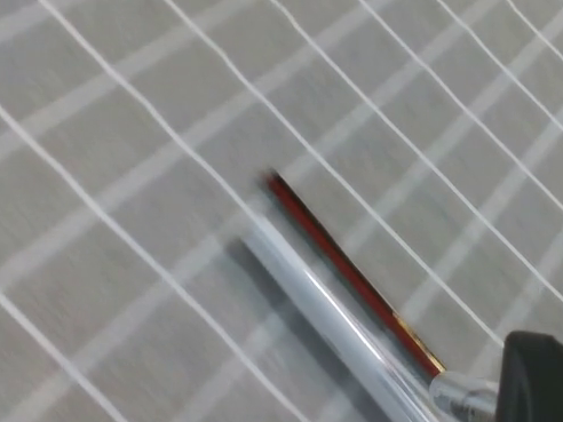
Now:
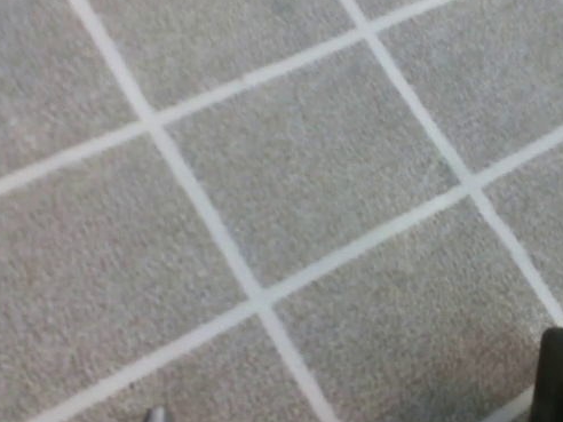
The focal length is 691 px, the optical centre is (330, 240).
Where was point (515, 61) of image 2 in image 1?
[96, 294]
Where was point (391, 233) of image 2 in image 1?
[26, 421]
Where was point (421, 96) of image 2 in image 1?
[37, 332]
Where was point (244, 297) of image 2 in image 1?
out of view
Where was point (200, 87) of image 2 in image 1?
out of view
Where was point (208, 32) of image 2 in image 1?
out of view
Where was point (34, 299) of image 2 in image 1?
out of view
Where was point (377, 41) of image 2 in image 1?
[5, 304]
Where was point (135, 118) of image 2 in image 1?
out of view
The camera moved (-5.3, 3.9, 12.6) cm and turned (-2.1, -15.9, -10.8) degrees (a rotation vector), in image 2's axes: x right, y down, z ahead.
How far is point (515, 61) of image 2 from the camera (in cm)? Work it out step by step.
Same point in image 1: (96, 294)
Lens distortion: small
With the camera's turn undone = (96, 294) rotated by (2.1, 15.9, 10.8) degrees = (292, 242)
Shift in x = 292 - 515 = -223 px
Pixels from centre = 292 - 330 = -38 px
Depth = (focal length · move right - pixels from centre · move ahead) / shift = (691 · (-5.3) - (-38) · 12.6) / (-223) = (-3662.3 - (-478.8)) / (-223) = -3183.5 / (-223) = 14.3 cm
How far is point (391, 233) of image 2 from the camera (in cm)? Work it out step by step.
Same point in image 1: (26, 421)
Lens distortion: small
With the camera's turn undone = (26, 421) rotated by (2.1, 15.9, 10.8) degrees = (212, 343)
Shift in x = 212 - 391 = -179 px
Pixels from centre = 212 - 330 = -118 px
Depth = (focal length · move right - pixels from centre · move ahead) / shift = (691 · (-5.3) - (-118) · 12.6) / (-179) = (-3662.3 - (-1486.8)) / (-179) = -2175.5 / (-179) = 12.2 cm
